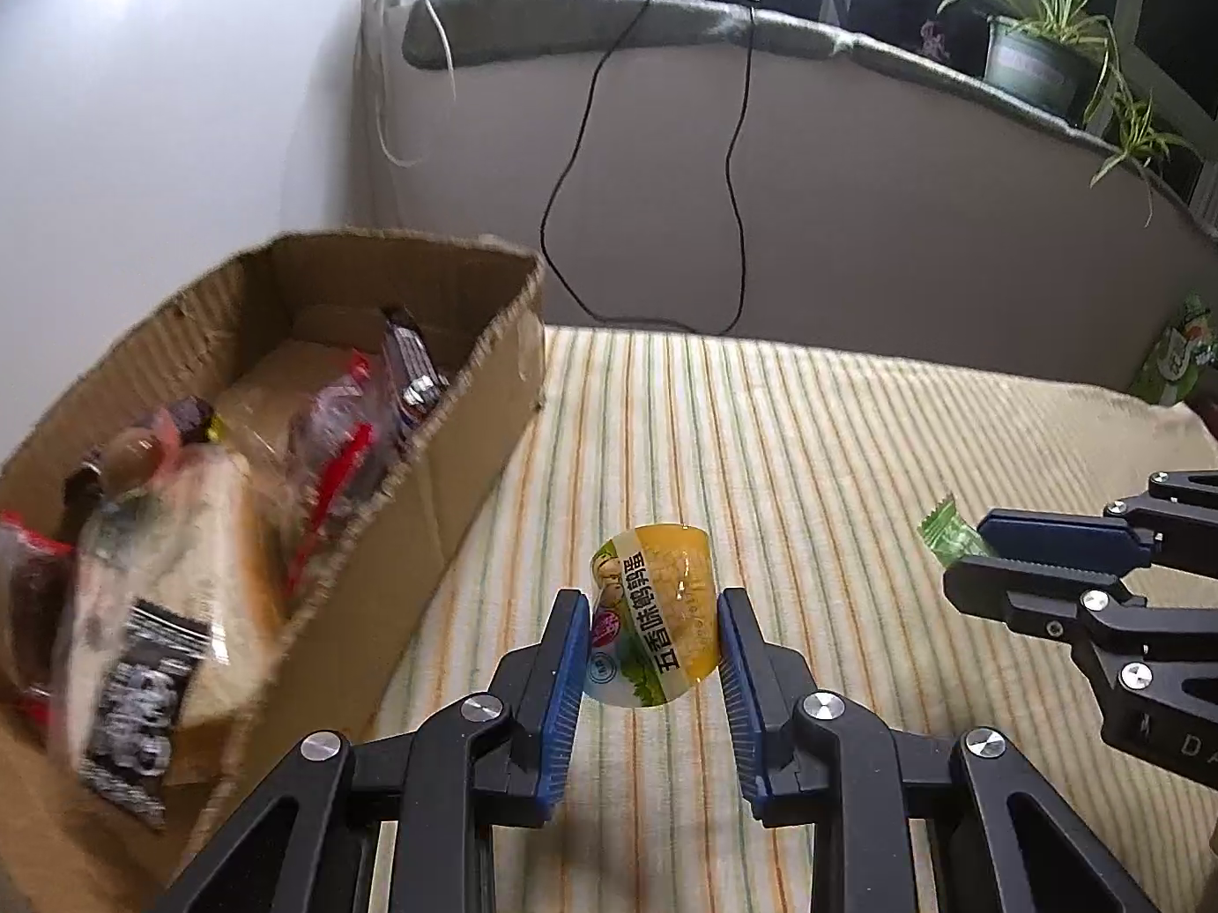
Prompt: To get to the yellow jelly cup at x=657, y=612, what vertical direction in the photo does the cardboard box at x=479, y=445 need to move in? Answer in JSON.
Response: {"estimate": "down"}

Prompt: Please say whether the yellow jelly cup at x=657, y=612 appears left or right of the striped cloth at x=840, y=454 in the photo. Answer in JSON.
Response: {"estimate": "left"}

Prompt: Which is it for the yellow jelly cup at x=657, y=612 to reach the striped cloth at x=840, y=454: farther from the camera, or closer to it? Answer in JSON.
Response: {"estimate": "farther"}

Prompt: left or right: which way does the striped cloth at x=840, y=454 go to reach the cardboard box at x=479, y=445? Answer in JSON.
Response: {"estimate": "left"}

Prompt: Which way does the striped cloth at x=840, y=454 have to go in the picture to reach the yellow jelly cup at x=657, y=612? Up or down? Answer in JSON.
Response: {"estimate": "down"}

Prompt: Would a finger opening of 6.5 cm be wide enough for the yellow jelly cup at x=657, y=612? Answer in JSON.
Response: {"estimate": true}

